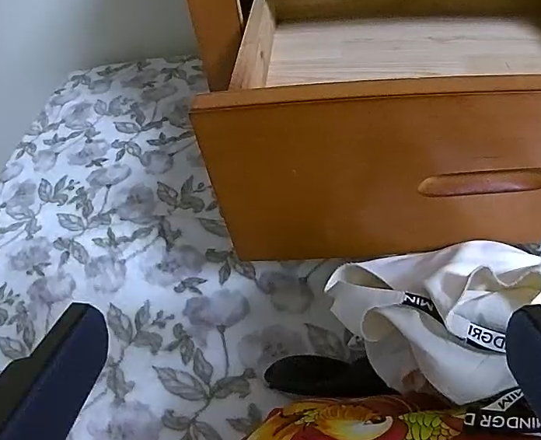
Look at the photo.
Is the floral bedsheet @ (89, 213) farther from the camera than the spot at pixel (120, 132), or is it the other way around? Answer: The spot at pixel (120, 132)
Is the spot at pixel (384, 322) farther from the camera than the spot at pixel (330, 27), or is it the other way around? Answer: The spot at pixel (330, 27)
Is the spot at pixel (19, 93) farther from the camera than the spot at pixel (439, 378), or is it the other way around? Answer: The spot at pixel (19, 93)
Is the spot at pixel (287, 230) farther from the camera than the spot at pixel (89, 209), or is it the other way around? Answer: The spot at pixel (89, 209)
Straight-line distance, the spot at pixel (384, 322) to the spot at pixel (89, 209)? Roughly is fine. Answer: Around 48cm
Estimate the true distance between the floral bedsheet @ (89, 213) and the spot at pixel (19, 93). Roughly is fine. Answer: Around 59cm
